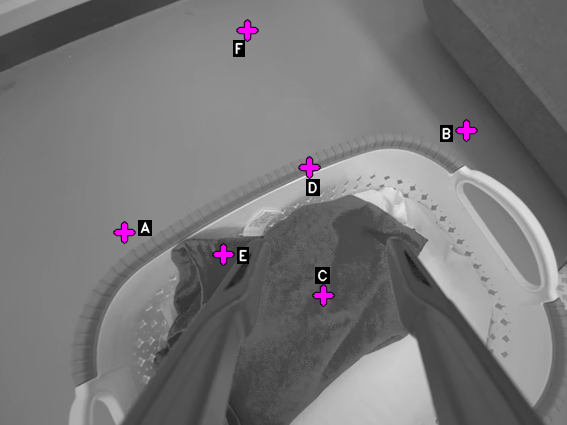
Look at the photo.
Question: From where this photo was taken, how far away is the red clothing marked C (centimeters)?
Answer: 21.4 cm

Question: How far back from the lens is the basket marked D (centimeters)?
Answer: 22.3 cm

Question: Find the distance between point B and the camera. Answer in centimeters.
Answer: 39.2 cm

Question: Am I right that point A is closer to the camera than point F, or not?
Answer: Yes

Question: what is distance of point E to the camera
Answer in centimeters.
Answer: 22.6 cm

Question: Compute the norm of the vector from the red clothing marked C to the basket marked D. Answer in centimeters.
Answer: 9.7 cm

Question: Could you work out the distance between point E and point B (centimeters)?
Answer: 38.1 cm

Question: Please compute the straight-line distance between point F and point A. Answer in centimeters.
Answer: 33.7 cm

